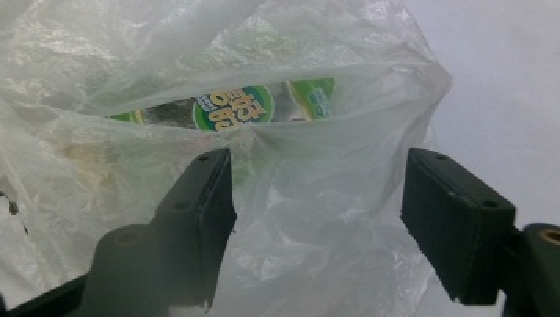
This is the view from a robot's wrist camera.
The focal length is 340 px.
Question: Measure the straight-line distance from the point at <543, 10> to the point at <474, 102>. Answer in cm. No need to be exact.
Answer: Looks like 11cm.

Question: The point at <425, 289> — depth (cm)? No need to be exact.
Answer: Roughly 18cm from the viewpoint.

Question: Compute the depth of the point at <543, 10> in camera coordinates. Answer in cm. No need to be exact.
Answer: Close to 26cm.

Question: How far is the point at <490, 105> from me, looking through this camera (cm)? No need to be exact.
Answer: Maybe 23cm.

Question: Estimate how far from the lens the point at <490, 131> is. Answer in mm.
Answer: 219mm or so.

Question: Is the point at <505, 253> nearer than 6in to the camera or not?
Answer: yes

